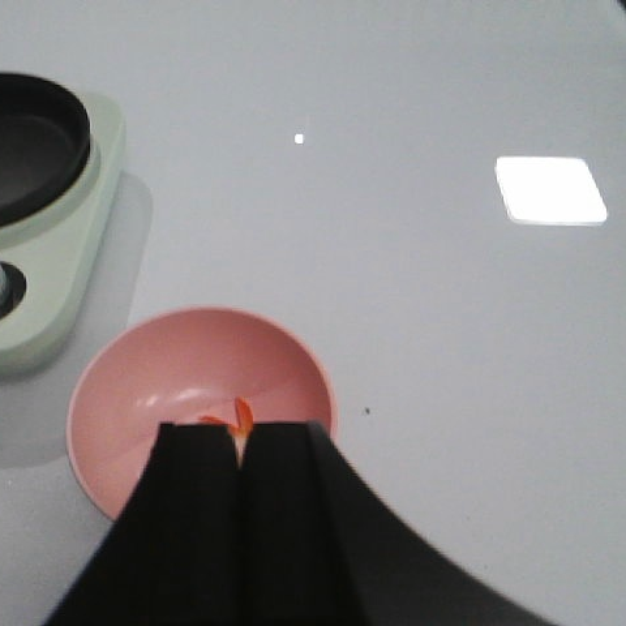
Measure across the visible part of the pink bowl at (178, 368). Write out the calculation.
Real size ~ 13.4 cm
Edges: (68, 442), (308, 350)
Size in the image = sqrt((308 - 68)**2 + (442 - 350)**2) = 257 px
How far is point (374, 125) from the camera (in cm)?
57.0
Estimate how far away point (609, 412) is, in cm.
38.3
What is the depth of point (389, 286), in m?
0.451
